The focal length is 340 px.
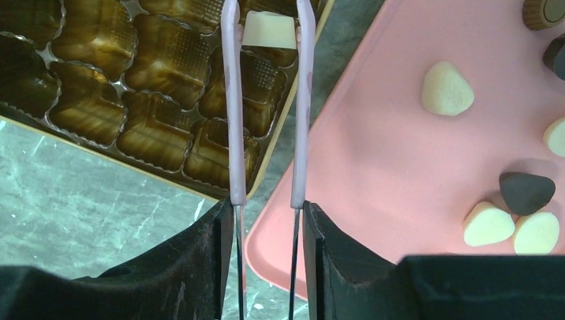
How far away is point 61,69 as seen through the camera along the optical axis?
200mm

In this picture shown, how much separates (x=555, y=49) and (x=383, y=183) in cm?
13.2

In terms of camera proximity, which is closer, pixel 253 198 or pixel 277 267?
pixel 253 198

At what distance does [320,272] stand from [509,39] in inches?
8.54

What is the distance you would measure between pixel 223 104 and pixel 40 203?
0.644 ft

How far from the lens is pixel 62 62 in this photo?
189mm

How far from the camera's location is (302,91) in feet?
0.48

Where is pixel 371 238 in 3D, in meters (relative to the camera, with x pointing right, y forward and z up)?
(0.071, 0.274, -0.063)

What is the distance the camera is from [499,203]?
0.25 m

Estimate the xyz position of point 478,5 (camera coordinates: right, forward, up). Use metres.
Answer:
(0.119, 0.207, 0.093)

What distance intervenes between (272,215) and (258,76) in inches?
4.37

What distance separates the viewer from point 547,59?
0.21 meters

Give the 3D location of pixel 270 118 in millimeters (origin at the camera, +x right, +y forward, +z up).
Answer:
(-7, 202, 25)

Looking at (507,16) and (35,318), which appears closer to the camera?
(35,318)

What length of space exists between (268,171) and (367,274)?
0.738ft

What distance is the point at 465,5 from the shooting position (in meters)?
0.21

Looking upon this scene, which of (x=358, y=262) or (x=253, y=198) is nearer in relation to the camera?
(x=358, y=262)

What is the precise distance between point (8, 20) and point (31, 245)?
209 mm

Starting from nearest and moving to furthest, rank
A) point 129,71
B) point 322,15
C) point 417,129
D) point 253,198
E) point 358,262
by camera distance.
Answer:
point 358,262 → point 322,15 → point 129,71 → point 417,129 → point 253,198

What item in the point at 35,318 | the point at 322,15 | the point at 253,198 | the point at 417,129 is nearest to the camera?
the point at 35,318

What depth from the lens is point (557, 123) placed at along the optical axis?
0.714 feet

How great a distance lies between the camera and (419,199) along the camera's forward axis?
25.8 centimetres

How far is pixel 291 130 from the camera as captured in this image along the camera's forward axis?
24.9cm
